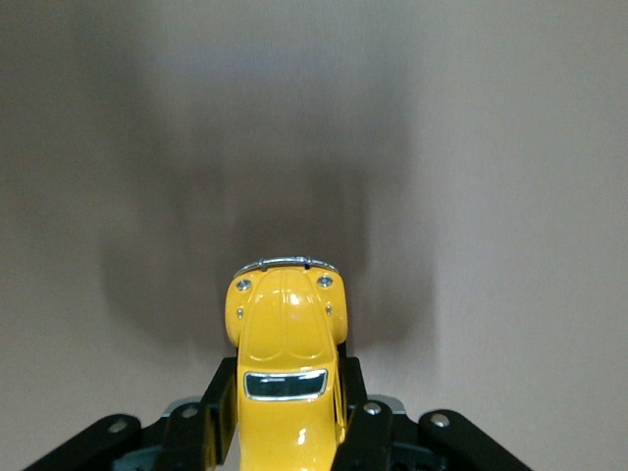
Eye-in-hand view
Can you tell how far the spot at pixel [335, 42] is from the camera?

144 mm

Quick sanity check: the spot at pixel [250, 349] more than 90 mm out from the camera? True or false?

true

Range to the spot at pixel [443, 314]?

157 mm

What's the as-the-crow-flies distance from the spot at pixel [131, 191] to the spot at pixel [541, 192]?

165 mm

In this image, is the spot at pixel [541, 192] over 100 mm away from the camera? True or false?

true

